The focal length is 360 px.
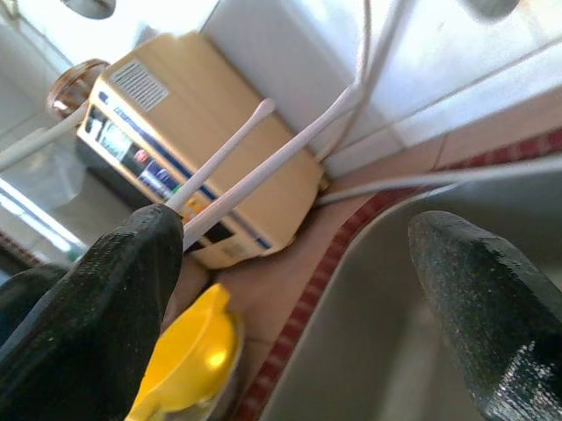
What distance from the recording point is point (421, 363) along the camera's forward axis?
365 millimetres

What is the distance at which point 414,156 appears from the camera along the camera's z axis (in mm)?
390

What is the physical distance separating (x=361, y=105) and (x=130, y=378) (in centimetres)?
38.9

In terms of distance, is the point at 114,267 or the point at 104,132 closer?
the point at 114,267

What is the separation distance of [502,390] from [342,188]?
1.337 feet

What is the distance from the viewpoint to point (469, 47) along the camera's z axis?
0.308m

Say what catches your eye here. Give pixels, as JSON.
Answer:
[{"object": "sticks", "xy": [267, 167]}]

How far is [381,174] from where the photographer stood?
16.39 inches

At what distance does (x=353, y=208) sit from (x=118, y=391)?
368 mm

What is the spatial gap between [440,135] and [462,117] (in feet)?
0.106

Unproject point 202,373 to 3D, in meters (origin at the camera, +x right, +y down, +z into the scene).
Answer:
(-0.065, 0.145, 0.299)

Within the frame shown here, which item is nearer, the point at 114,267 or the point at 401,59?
the point at 114,267

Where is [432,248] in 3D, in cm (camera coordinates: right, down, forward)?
(3.9, 1.1, 8.8)

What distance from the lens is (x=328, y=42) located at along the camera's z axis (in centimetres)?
37.5

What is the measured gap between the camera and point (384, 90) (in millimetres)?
380

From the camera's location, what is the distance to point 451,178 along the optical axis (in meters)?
0.306

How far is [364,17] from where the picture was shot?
33.3cm

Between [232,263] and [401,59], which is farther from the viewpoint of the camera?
[232,263]
